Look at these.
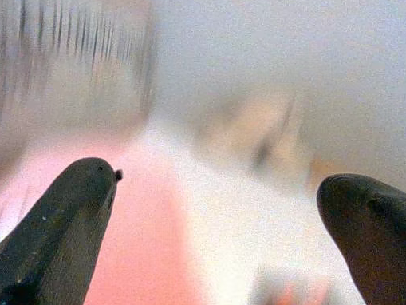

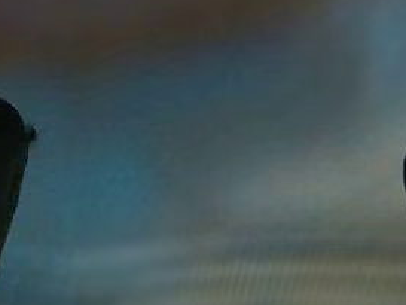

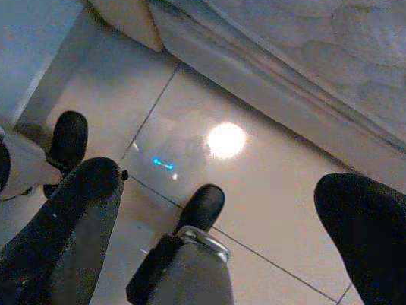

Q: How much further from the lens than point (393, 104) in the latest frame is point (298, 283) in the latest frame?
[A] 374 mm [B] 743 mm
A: A
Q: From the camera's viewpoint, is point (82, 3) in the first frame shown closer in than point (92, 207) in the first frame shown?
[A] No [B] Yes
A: A
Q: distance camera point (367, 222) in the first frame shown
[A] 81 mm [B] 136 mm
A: A
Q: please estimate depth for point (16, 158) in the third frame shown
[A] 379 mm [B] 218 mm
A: A
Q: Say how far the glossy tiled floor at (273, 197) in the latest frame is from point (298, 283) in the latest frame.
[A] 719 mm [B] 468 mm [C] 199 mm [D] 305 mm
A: C
